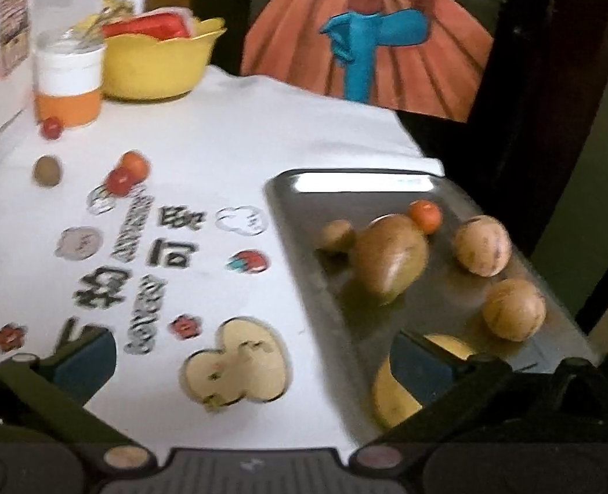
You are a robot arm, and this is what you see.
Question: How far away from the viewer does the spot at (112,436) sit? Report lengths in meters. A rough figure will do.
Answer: Approximately 0.07m.

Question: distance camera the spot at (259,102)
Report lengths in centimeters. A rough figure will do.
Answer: Depth: 60cm.

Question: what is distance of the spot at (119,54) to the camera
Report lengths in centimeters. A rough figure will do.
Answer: That's 44cm.

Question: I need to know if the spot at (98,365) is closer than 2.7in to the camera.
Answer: No.

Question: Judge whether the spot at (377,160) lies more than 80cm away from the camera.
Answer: No.

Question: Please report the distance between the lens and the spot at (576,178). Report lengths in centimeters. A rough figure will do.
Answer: Looks like 81cm.

